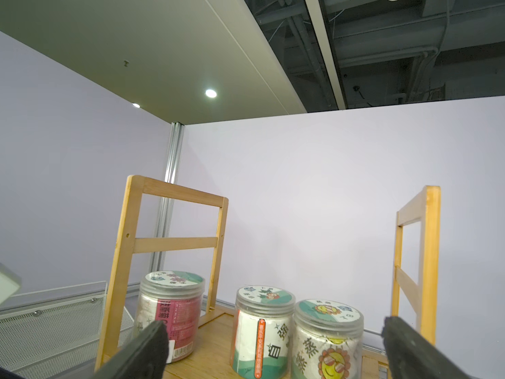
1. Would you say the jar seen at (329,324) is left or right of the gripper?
Right.
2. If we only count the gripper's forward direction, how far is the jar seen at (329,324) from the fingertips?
Approximately 10 centimeters.
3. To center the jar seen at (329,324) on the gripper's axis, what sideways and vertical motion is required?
Right: 6 centimeters, down: 14 centimeters.
